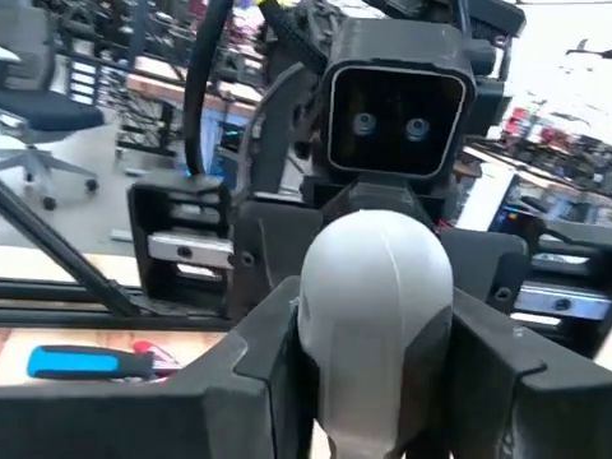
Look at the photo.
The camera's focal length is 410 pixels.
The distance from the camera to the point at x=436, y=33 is 147 millimetres.
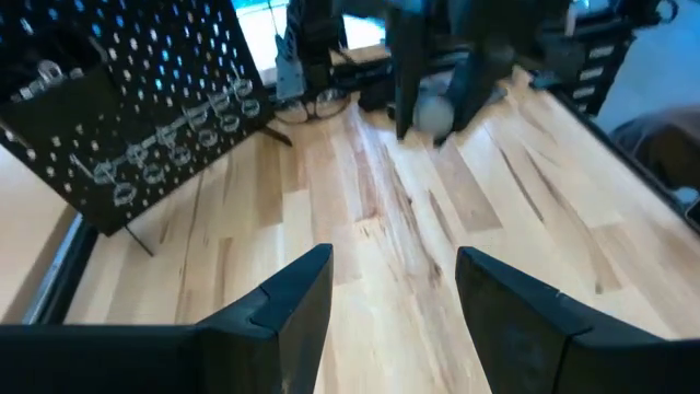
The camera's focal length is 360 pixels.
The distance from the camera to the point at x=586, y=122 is 518 millimetres.
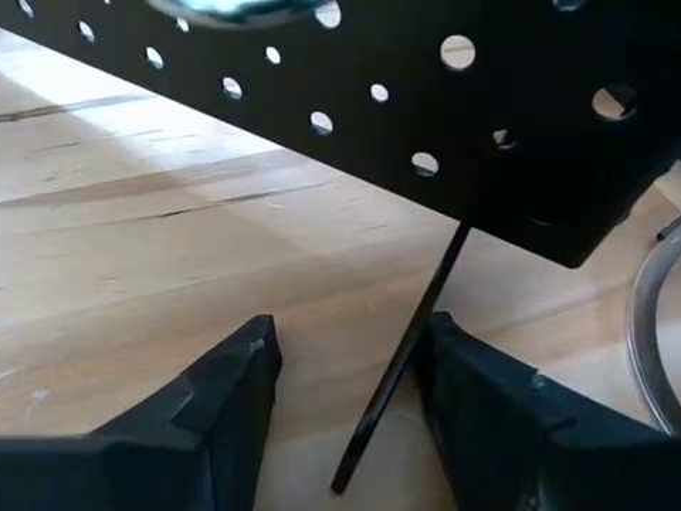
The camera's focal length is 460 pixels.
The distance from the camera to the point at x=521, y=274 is 117 millimetres.
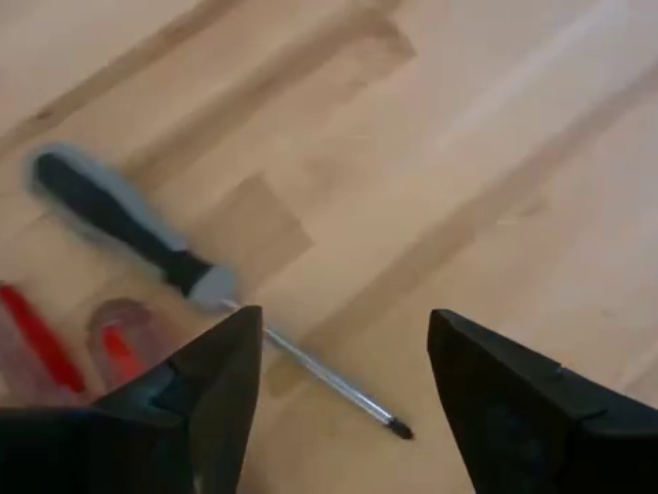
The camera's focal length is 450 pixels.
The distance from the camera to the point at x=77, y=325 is 186 millimetres.
